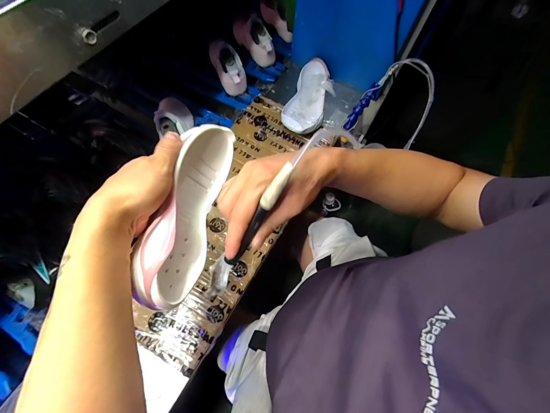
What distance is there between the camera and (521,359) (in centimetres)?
14.3

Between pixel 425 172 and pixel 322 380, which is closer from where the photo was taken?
pixel 322 380

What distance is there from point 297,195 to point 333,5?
2.259 feet

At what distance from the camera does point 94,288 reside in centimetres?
21.3

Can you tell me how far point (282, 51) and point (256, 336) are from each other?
83.8 cm

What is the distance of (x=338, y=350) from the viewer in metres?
0.276

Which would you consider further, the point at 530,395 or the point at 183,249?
the point at 183,249

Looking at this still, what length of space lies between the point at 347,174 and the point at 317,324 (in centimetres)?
18.4

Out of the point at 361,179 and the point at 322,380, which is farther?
the point at 361,179

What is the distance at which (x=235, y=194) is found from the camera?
267 millimetres

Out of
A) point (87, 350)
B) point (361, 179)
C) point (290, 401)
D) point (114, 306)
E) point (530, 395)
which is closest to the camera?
point (530, 395)

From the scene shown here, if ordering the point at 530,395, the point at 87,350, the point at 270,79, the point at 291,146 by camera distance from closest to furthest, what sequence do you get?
the point at 530,395, the point at 87,350, the point at 291,146, the point at 270,79

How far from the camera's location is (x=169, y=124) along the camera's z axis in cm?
60.3

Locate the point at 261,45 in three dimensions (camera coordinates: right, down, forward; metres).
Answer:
(-0.039, -0.458, 0.752)

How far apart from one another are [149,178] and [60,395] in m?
0.178

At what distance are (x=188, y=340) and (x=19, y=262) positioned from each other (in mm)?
355

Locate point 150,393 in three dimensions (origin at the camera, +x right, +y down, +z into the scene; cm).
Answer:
(-21.0, 31.4, 44.5)

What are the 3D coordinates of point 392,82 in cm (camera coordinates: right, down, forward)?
(31.4, -33.1, 71.0)

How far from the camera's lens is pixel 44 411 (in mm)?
172

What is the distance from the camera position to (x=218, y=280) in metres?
0.298

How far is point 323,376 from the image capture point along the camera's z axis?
266mm

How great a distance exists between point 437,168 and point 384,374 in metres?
0.261

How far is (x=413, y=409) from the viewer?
17.9 cm
